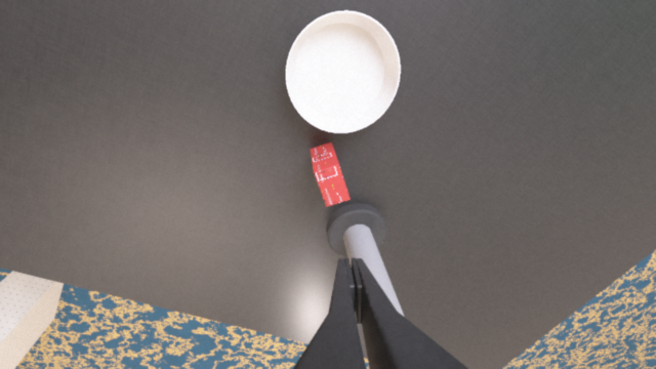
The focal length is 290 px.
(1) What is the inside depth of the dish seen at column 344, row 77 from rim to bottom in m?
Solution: 0.025
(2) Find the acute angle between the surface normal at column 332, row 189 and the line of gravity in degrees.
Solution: 0
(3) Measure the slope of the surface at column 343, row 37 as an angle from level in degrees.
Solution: 0
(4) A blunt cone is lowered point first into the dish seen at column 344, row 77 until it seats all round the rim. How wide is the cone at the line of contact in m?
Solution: 0.121
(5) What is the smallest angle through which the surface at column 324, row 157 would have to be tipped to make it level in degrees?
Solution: 90
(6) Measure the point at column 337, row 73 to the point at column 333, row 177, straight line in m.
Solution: 0.120
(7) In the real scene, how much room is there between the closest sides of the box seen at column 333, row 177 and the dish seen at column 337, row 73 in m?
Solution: 0.023
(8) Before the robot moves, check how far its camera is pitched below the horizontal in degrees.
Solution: 60
